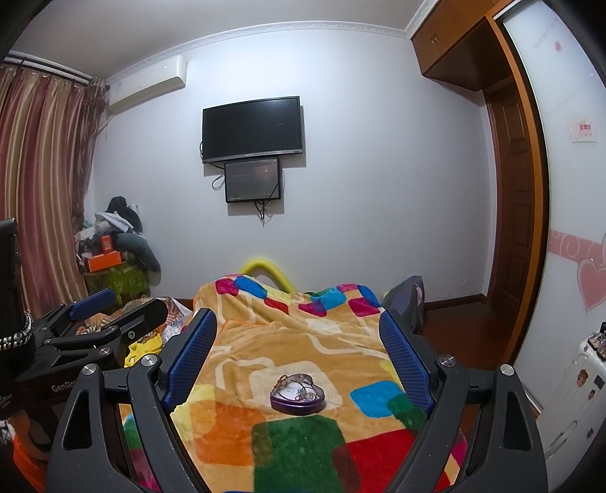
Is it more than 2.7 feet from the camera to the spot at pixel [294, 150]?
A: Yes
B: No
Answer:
A
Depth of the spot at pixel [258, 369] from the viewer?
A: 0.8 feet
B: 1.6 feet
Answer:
B
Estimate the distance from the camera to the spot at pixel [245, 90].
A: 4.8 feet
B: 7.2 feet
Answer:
A
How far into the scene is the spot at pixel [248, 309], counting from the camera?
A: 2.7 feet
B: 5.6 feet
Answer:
A
